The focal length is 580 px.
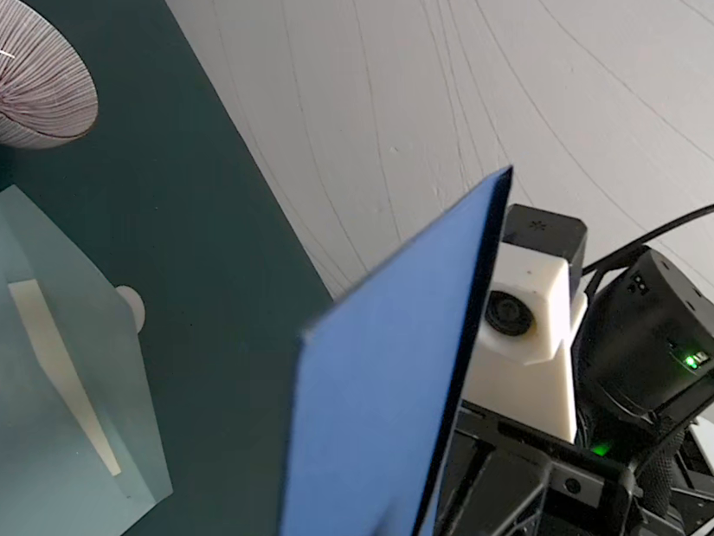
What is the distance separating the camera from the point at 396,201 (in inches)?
29.21

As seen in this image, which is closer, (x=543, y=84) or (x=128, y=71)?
(x=128, y=71)

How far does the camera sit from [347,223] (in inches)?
29.26

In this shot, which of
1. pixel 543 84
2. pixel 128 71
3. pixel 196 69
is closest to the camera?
pixel 128 71

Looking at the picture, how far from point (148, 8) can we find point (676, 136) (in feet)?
2.042

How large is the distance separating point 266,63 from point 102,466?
52.0 centimetres

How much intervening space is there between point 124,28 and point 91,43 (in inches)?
2.02

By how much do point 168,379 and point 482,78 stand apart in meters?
0.513

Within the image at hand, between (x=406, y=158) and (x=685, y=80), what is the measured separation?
34.9 centimetres

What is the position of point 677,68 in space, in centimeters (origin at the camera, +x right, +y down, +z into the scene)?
(39.0, -22.8, 68.3)

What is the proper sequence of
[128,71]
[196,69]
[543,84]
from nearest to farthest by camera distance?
[128,71] → [196,69] → [543,84]

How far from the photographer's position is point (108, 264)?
0.442 meters

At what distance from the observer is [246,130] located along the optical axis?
0.755 m

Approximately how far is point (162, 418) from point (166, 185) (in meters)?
0.225

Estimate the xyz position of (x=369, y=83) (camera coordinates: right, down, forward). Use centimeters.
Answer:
(1.7, -21.9, 72.5)

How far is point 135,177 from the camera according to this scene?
52.7cm

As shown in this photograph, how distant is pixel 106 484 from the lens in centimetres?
35.6

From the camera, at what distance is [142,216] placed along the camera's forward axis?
1.675 feet

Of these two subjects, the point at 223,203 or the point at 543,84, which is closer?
the point at 223,203

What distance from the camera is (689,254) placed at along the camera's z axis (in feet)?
2.295

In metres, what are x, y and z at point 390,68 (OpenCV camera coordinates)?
(0.043, -0.235, 0.720)

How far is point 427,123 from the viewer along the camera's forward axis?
70.8cm
